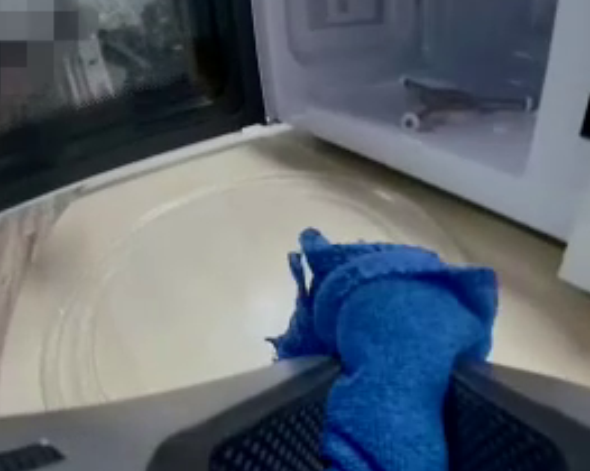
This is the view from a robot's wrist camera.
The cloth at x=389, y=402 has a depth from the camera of 3.3 inches.
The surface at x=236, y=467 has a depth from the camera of 2.6 inches.
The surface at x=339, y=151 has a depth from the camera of 13.4 inches.
